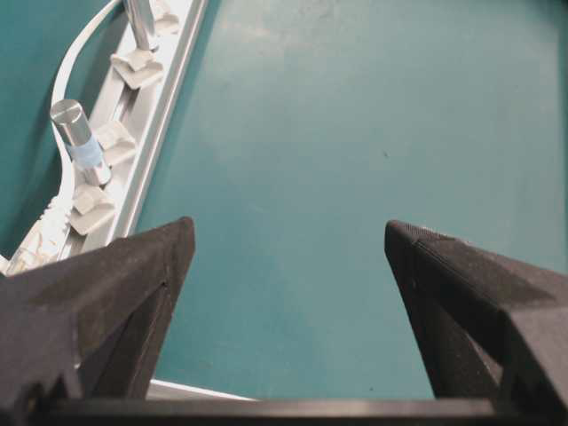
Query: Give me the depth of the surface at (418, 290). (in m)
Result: 0.141
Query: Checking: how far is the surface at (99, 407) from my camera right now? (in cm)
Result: 8.4
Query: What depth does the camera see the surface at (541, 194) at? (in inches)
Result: 11.8
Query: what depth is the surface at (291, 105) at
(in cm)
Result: 31.8
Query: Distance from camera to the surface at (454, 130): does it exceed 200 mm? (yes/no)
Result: Yes.
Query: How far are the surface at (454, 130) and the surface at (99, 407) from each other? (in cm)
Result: 27.4
